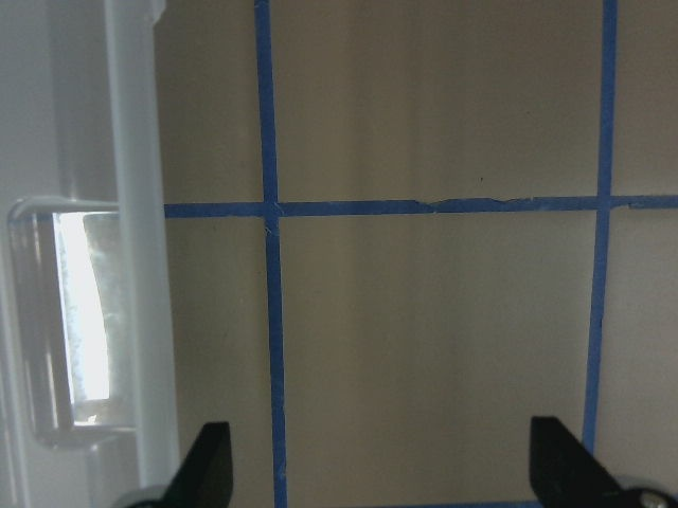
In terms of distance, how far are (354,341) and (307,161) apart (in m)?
0.14

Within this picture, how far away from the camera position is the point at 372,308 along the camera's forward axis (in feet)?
1.18

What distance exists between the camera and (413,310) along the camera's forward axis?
0.36 m

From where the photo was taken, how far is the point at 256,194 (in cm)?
34.6

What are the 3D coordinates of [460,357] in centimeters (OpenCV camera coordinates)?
(8.6, 8.0, 36.9)

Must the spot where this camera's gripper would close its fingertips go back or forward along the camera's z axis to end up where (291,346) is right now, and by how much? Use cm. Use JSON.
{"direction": "forward", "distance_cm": 20.4}

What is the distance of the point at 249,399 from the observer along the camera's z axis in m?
0.37

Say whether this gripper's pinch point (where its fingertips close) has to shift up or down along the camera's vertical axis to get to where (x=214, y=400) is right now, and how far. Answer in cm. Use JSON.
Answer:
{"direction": "down", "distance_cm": 5.3}

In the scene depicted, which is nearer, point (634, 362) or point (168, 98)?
point (168, 98)

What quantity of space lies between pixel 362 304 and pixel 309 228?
0.224 ft

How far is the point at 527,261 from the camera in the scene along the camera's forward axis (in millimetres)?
359

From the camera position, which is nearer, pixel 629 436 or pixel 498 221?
pixel 498 221

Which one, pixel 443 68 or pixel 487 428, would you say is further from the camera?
pixel 487 428

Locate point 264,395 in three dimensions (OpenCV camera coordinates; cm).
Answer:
(-6.1, 10.9, 36.9)

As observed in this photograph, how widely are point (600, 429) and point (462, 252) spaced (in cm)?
18.1

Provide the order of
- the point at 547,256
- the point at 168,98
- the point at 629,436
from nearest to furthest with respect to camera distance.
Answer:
1. the point at 168,98
2. the point at 547,256
3. the point at 629,436

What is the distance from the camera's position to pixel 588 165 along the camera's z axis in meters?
0.35

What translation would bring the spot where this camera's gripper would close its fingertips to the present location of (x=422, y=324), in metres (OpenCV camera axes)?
(0.046, -0.005, 0.204)

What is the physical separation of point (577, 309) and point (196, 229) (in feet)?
0.94

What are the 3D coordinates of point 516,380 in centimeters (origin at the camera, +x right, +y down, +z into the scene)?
(13.0, 9.9, 37.3)

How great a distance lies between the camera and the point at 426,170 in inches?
13.63

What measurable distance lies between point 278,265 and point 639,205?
26.5cm

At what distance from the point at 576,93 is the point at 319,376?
274mm

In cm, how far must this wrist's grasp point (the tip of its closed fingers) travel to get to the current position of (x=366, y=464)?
24.5

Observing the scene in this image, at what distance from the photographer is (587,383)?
37.5 cm

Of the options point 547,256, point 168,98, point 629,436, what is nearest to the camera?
point 168,98

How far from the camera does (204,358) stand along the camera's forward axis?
36.3cm
